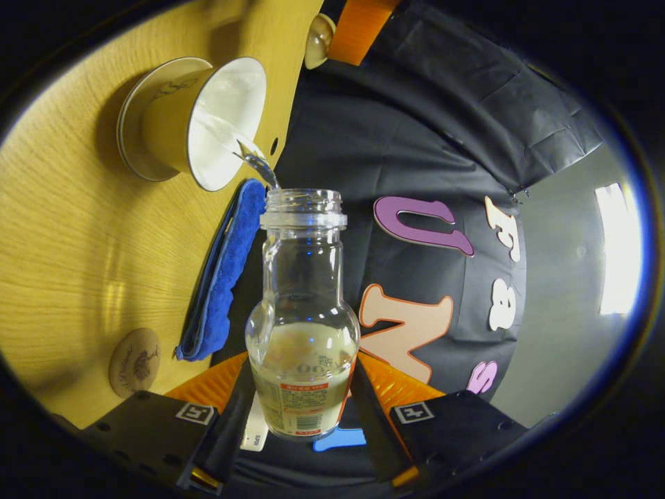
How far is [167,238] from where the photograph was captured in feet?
0.61

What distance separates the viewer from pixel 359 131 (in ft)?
2.67

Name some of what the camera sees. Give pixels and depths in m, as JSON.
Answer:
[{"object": "tilted bottle", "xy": [303, 326], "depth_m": 0.096}]

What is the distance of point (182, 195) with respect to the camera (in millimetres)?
192

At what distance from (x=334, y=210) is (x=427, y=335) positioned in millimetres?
654

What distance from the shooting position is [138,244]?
0.14 meters

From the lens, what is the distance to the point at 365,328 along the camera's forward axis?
55.5cm

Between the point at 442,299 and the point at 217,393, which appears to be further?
the point at 442,299

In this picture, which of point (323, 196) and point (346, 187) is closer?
point (323, 196)

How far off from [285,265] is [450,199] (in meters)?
0.96

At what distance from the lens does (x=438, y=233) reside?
0.70m

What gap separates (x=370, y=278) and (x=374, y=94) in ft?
2.96

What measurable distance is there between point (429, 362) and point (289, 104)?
0.97 m

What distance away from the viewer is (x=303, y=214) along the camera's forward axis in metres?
0.09

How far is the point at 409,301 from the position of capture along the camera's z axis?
0.61 meters

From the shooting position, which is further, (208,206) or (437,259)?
(437,259)

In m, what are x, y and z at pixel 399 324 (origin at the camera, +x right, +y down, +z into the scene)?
(0.196, 0.240, 0.581)

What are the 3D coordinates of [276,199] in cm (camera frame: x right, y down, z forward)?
(-2.5, -2.6, 9.5)
